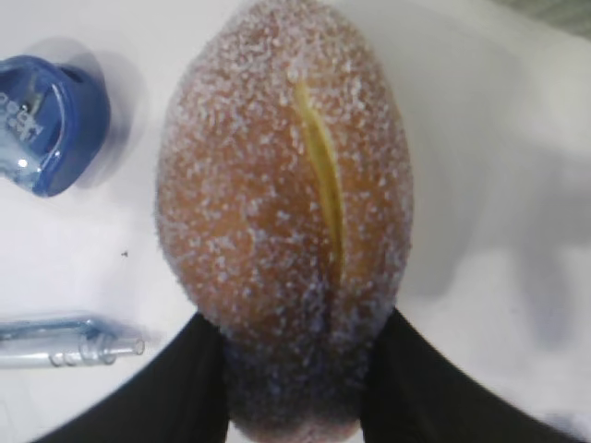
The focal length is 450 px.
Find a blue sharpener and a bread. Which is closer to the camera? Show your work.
Blue sharpener: at (54, 106), depth ~ 13.1 cm
Bread: at (283, 205), depth ~ 8.3 cm
Depths: 8.3 < 13.1
Closer to the camera: bread
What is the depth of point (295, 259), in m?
0.083
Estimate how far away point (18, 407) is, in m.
0.170
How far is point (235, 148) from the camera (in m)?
0.085
